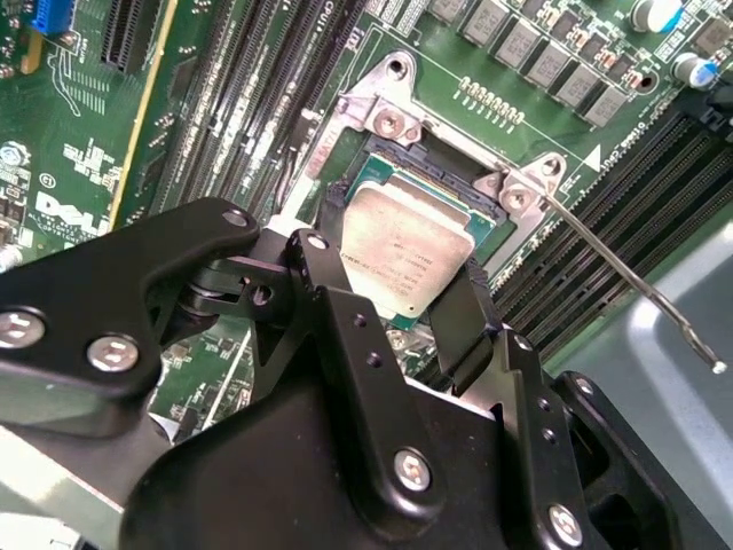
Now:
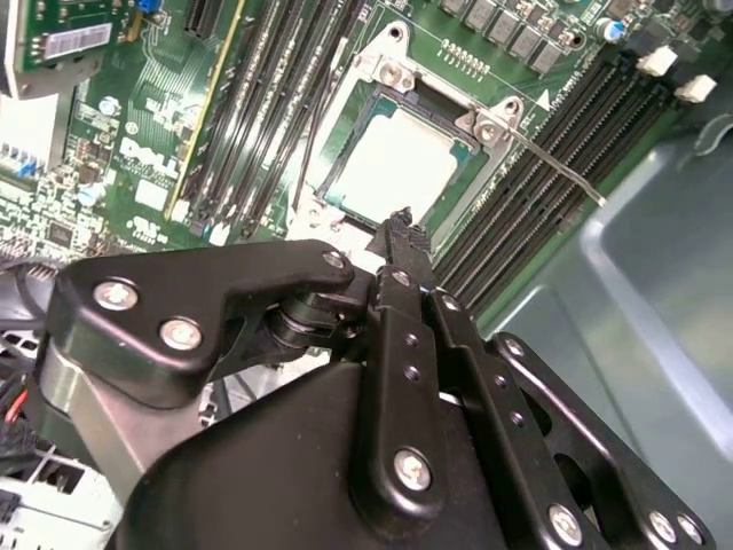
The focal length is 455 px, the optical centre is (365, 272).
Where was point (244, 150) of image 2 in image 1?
hidden
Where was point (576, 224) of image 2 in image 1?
[624, 305]
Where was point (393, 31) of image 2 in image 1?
[393, 65]
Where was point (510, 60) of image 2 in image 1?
[552, 106]
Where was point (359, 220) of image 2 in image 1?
hidden
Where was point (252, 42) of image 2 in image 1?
[199, 77]
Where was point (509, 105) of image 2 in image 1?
[547, 164]
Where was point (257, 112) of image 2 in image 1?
[210, 166]
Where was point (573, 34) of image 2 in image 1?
[641, 75]
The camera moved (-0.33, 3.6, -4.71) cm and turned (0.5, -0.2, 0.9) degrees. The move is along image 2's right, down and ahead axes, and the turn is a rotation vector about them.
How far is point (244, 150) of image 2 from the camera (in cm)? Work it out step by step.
Match in image 1: hidden, so can't triangulate
Depth by eye: about 19.8 cm
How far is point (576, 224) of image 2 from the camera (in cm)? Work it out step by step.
Match in image 1: (624, 305)
Lens distortion: small
With the camera's turn undone = (624, 305) rotated by (-0.5, 0.2, -0.9) degrees = (627, 305)
Parallax in y = 305 - 224 = 81 px
Pixels from centre = 305 - 272 = 33 px
Depth = (focal length * move down - pixels from centre * move ahead) / parallax = (455 * 3.6 - 33 * (-4.71)) / 81 = (1638 - (-155.43)) / 81 = 1793.43 / 81 = 22.1 cm
